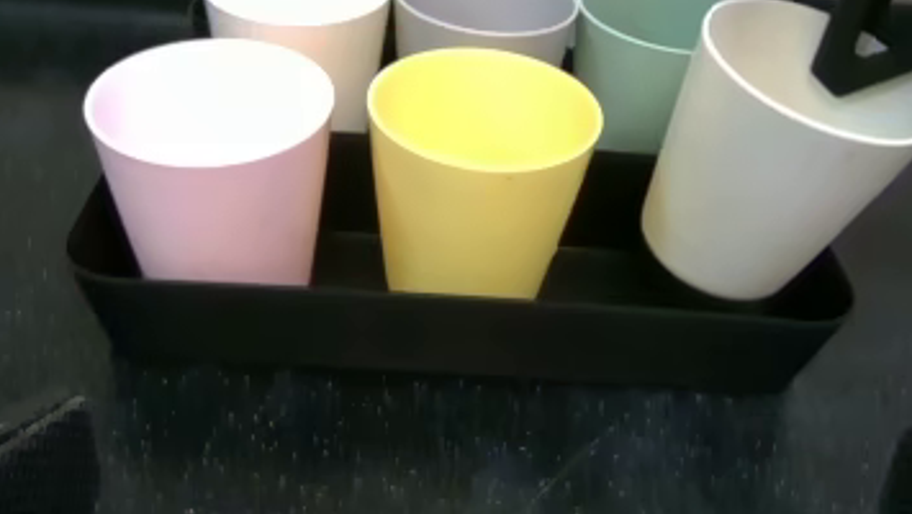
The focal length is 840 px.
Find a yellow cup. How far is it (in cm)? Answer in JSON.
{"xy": [479, 188], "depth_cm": 24.7}
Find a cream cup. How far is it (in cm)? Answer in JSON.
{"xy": [771, 160], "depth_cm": 24.2}
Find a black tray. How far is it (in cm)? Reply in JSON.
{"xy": [412, 327], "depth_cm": 27.3}
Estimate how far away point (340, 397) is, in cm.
28.5
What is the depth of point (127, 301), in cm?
26.3
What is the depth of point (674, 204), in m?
0.280
